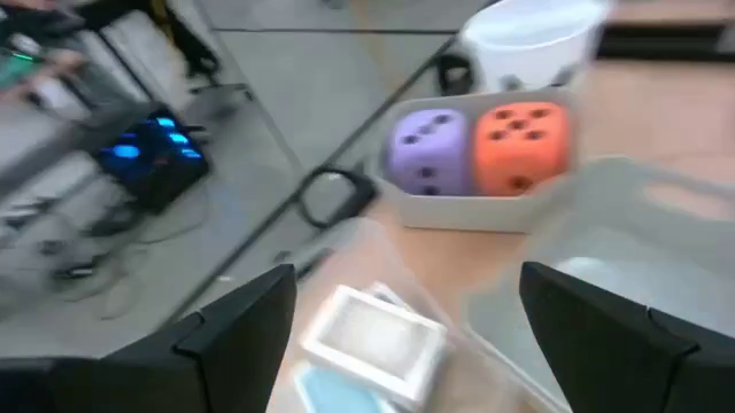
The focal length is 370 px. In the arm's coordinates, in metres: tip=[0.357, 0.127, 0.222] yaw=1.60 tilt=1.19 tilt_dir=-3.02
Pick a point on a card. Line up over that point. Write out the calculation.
Card: at (369, 334)
Going straight down, the gripper lands: below the image
Gap right in the image ≈ -0.053 m
Gap up in the image ≈ 0.077 m
Image right, in the arm's axes = (cos(yaw), sin(yaw)) = (cos(1.60), sin(1.60)) = (-0.029, 1.000)
Image up, in the arm's axes = (-sin(yaw), cos(yaw)) = (-1.000, -0.029)
Move = gap right × image right + gap up × image up = -0.053 × (-0.029, 1.000) + 0.077 × (-1.000, -0.029) = (-0.075, -0.055) m
Target = tip + move = (0.357, 0.127) + (-0.075, -0.055) = (0.282, 0.072) m
Length of the move = √((-0.075)² + (-0.055)²) = 0.093 m
Lined up to begin with (within 0.02 m)? 0.093 ≥ 0.02, so no
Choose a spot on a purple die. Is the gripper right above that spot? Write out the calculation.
Purple die: at (431, 156)
Going straight down, the gripper lands: below the image
Gap right in the image ≈ 0.019 m
Gap up in the image ≈ 0.238 m
Image right, in the arm's axes = (cos(yaw), sin(yaw)) = (cos(1.60), sin(1.60)) = (-0.029, 1.000)
Image up, in the arm's axes = (-sin(yaw), cos(yaw)) = (-1.000, -0.029)
Move = gap right × image right + gap up × image up = 0.019 × (-0.029, 1.000) + 0.238 × (-1.000, -0.029) = (-0.239, 0.012) m
Target = tip + move = (0.357, 0.127) + (-0.239, 0.012) = (0.118, 0.139) m
Length of the move = √((-0.239)² + 0.012²) = 0.239 m
Lined up (within 0.02 m)? 0.239 ≥ 0.02, so no
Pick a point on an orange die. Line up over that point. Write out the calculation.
Orange die: at (517, 149)
Going straight down, the gripper lands: below the image
Gap right in the image ≈ 0.094 m
Gap up in the image ≈ 0.213 m
Image right, in the arm's axes = (cos(yaw), sin(yaw)) = (cos(1.60), sin(1.60)) = (-0.029, 1.000)
Image up, in the arm's axes = (-sin(yaw), cos(yaw)) = (-1.000, -0.029)
Move = gap right × image right + gap up × image up = 0.094 × (-0.029, 1.000) + 0.213 × (-1.000, -0.029) = (-0.216, 0.088) m
Target = tip + move = (0.357, 0.127) + (-0.216, 0.088) = (0.141, 0.215) m
Length of the move = √((-0.216)² + 0.088²) = 0.233 m
Lined up to begin with (within 0.02 m)? 0.233 ≥ 0.02, so no
